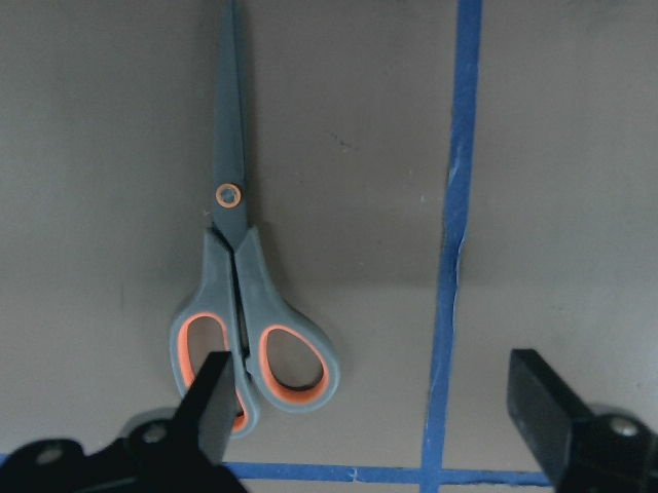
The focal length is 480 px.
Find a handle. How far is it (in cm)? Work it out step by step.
Pixel: (268, 313)
Edges: (238, 280), (321, 405)
Size in pixels = sqrt((321 - 238)^2 + (405 - 280)^2) = 150 px
Physical size ≈ 7.3 cm
Depth = focal length * physical size / size in pixels = 480 * 7.3 / 150 = 23.4 cm
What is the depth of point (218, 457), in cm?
11.3
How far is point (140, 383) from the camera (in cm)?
24.1
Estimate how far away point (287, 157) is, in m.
0.211
